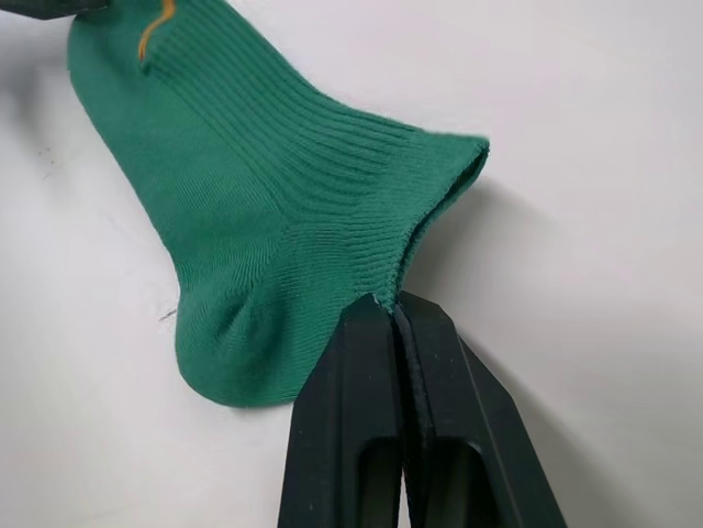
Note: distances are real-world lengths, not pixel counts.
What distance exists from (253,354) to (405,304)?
5.0 centimetres

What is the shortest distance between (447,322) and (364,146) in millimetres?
65

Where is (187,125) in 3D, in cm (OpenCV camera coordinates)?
(-6.2, -5.2, 16.2)

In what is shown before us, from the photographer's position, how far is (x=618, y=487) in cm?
10.0

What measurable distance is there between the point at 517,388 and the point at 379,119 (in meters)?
0.083

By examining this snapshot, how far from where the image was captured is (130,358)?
145 mm

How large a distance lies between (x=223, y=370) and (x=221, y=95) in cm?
10.5

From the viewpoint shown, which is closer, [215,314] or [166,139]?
[215,314]

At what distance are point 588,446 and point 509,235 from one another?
0.059 m

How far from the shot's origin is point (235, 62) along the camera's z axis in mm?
162

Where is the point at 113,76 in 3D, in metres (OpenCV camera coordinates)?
(-0.101, -0.080, 0.180)

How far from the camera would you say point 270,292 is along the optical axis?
11.9cm

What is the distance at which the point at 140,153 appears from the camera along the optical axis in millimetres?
161

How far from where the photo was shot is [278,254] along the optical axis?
0.405 feet

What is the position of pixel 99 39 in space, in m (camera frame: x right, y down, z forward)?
(-0.113, -0.100, 0.189)

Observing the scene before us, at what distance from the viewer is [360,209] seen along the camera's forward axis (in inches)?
4.49

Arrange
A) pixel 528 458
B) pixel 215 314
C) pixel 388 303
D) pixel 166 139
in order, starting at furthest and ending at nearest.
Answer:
pixel 166 139 → pixel 215 314 → pixel 388 303 → pixel 528 458

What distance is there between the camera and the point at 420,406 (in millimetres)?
61

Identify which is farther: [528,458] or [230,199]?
[230,199]

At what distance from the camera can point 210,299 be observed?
12.2 centimetres

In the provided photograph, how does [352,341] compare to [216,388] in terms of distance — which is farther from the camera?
[216,388]

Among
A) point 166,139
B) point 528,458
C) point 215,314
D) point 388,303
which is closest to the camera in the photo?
point 528,458

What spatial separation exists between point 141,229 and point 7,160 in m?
0.097
